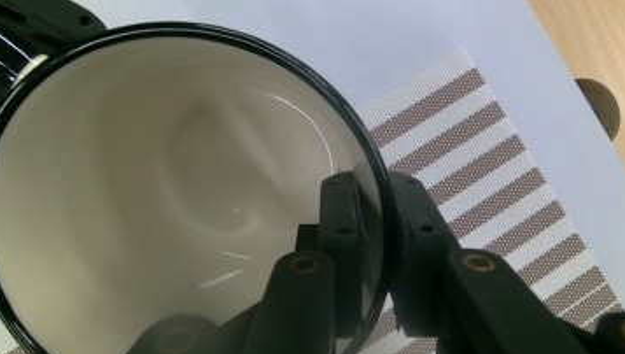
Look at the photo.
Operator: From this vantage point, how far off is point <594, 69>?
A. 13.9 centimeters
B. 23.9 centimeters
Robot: B
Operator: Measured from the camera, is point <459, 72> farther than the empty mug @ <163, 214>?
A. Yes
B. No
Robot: A
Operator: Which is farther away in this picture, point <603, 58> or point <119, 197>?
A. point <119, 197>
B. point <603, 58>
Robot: B
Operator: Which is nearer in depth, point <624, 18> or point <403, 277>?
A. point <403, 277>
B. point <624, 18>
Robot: A
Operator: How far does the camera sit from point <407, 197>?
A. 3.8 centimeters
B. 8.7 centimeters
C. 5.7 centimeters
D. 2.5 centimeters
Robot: B
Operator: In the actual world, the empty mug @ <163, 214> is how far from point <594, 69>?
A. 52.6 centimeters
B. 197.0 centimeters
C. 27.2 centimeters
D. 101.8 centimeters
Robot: C
